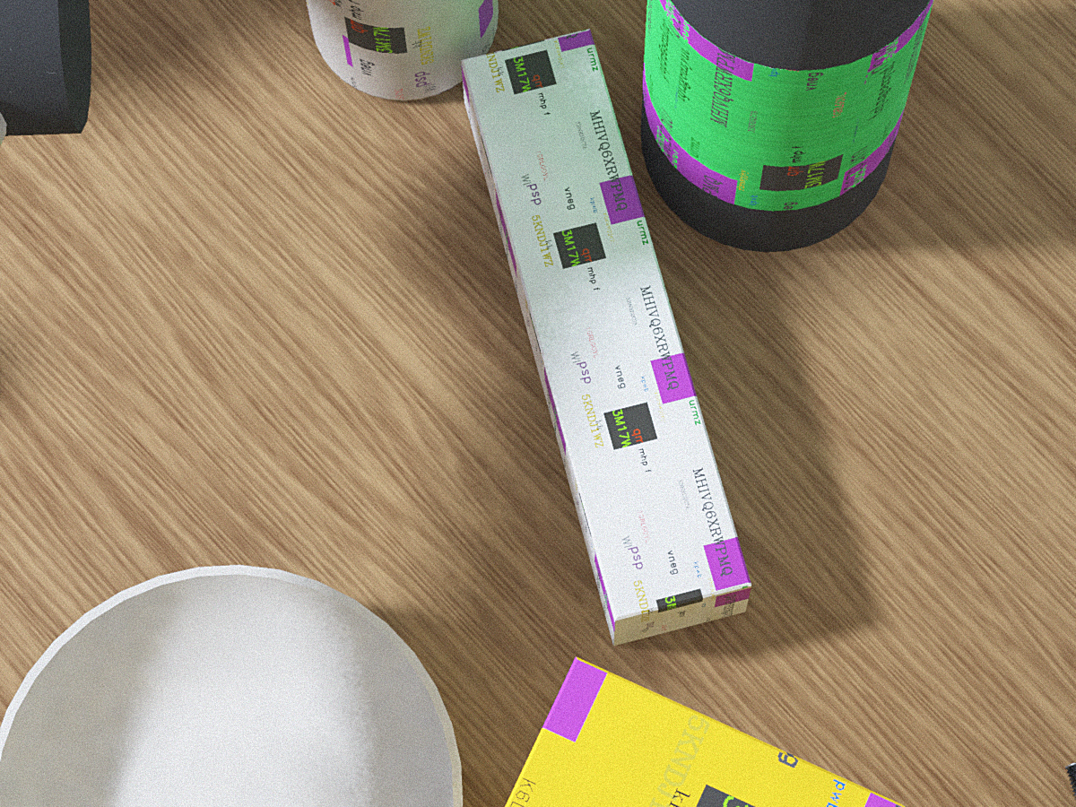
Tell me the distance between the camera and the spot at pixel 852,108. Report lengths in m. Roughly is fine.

Depth: 0.91 meters.

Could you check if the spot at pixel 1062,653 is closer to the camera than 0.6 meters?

No.

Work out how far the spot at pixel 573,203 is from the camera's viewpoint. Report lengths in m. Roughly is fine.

Roughly 0.99 meters.

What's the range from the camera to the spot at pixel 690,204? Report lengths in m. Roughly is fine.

1.01 meters, roughly.

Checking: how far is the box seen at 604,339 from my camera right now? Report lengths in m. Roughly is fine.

Looks like 0.98 meters.

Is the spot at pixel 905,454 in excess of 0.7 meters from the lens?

Yes.

